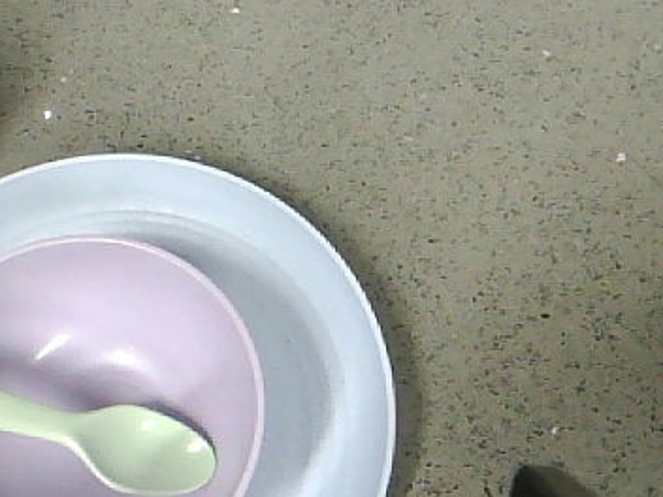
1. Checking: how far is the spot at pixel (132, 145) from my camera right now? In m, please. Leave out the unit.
0.436
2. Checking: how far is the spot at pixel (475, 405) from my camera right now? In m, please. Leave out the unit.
0.380
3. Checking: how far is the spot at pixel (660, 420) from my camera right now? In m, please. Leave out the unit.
0.380
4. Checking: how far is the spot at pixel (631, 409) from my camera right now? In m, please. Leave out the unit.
0.381
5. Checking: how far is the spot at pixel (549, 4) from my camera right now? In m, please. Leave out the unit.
0.483
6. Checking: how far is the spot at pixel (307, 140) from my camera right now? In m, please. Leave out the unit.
0.440
